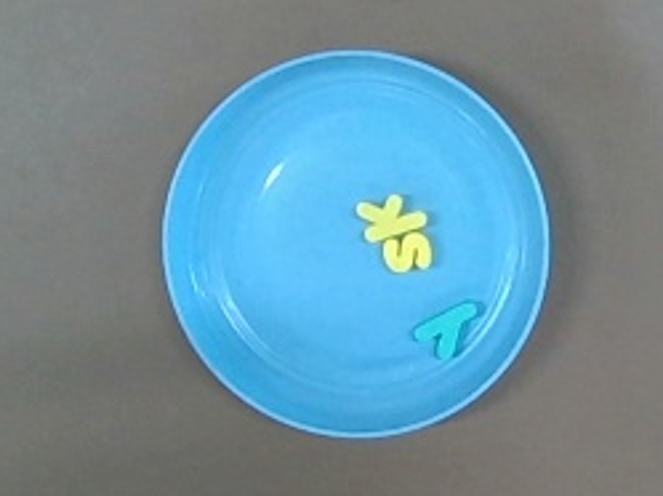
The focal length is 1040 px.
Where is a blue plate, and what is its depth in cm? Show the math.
Location: (339, 342)
Endpoints: (163, 244), (549, 244)
Span in the image = 549 - 163 = 386 px
Real span ≈ 19.8 cm
Distance from the camera = focal length × real span / span in the image = 1040 × 19.8 / 386 = 53.3 cm
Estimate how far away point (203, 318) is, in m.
0.538
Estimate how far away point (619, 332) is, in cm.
54.2
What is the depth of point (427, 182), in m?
0.539
